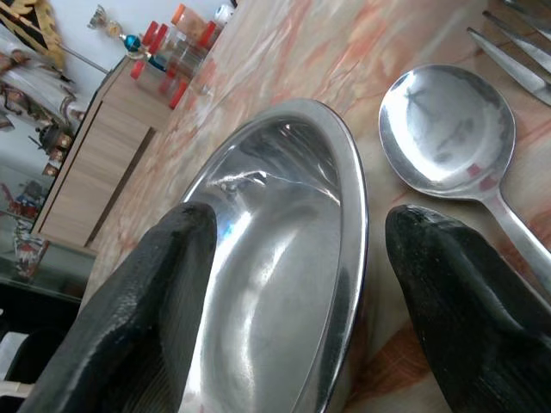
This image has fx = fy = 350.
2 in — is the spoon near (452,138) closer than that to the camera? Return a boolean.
False

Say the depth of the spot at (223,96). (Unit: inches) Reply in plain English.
In camera coordinates, the spot at (223,96) has a depth of 18.2 in.

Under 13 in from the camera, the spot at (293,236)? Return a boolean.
True

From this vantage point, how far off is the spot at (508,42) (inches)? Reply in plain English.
The spot at (508,42) is at a depth of 4.7 in.

